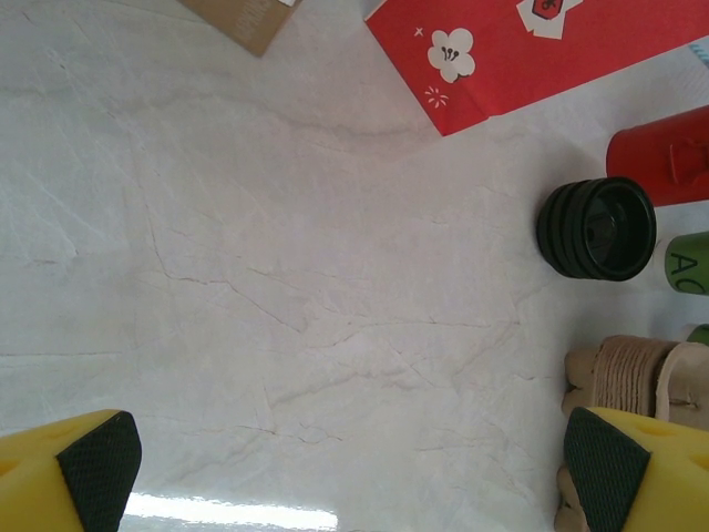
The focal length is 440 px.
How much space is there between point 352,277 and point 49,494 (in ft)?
0.83

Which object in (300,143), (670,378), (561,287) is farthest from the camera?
(561,287)

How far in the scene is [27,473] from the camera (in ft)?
0.21

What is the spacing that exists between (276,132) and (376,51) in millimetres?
109

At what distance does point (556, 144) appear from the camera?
0.43 m

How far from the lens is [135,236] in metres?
0.25

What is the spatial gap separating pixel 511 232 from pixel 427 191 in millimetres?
99

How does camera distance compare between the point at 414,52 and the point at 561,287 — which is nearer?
the point at 414,52

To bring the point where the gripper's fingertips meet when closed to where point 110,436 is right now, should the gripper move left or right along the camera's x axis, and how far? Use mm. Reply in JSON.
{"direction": "left", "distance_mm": 47}

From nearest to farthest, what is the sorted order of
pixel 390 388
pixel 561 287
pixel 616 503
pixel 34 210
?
1. pixel 616 503
2. pixel 34 210
3. pixel 390 388
4. pixel 561 287

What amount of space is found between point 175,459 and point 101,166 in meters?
0.17

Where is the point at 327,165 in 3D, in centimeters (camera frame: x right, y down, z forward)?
(-1.5, -7.2, 30.7)

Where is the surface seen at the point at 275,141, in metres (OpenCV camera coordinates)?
(-0.049, -0.084, 0.289)

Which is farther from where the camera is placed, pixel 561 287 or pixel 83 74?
pixel 561 287

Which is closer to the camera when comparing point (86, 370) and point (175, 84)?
point (86, 370)

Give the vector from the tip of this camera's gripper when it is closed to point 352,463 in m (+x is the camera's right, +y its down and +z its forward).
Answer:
(0.003, 0.104, 0.216)

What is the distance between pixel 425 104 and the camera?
343 millimetres

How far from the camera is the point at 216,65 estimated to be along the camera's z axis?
0.27m

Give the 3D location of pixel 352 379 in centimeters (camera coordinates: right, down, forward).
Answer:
(0.3, 8.0, 31.1)

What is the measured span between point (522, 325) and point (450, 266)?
99mm

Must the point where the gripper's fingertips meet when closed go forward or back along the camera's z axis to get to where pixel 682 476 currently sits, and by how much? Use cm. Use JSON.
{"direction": "back", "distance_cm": 3.0}

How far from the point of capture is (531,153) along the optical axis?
0.41m

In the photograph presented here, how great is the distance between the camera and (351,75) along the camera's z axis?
31.9 centimetres

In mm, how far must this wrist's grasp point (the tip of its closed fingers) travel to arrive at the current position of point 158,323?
195

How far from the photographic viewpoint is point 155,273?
0.828 ft

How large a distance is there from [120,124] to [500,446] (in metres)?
0.38

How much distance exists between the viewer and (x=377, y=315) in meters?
0.32
